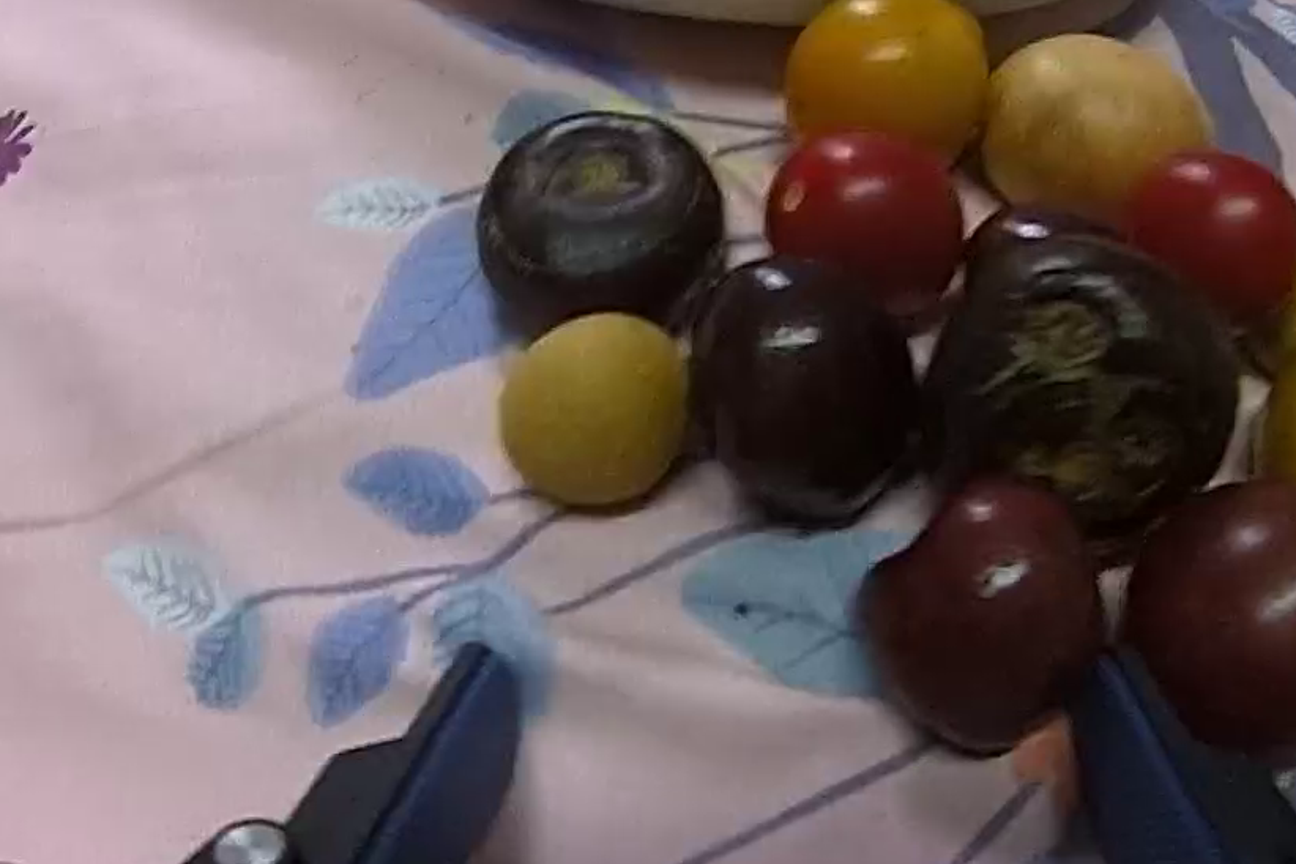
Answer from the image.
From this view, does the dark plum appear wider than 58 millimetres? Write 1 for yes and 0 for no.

0

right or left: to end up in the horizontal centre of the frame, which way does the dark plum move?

left

